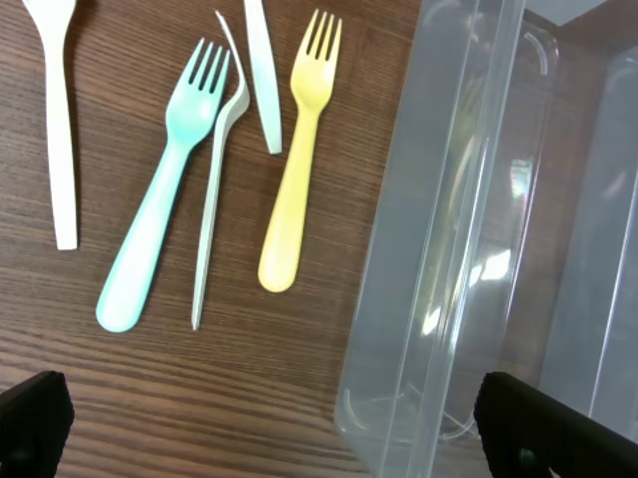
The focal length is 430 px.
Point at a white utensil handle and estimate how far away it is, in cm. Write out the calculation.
Location: (59, 134)
Edge pixels: (52, 46), (67, 249)
Span in the image = √((67 − 52)² + (249 − 46)²) = 204 px
True span ≈ 10.1 cm
Distance = focal length × true span ÷ span in the image = 430 × 10.1 ÷ 204 = 21.3 cm
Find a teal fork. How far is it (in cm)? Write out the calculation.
Location: (194, 100)
Edge pixels: (114, 331), (210, 61)
Span in the image = √((210 − 114)² + (331 − 61)²) = 287 px
True span ≈ 15.4 cm
Distance = focal length × true span ÷ span in the image = 430 × 15.4 ÷ 287 = 23.1 cm
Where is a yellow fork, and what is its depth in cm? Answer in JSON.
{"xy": [313, 77], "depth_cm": 24.9}
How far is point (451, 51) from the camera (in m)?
0.279
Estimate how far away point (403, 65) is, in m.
0.270
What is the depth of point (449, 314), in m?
0.180
